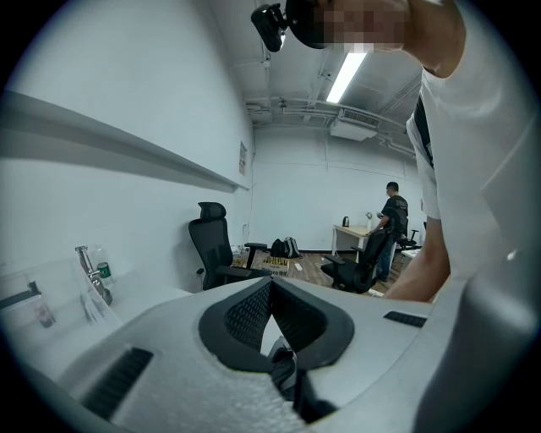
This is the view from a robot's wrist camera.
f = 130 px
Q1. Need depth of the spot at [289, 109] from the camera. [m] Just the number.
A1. 2.06

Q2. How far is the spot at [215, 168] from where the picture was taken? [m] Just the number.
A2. 1.21

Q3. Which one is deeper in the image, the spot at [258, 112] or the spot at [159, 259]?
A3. spot at [258, 112]

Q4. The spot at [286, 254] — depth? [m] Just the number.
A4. 2.61

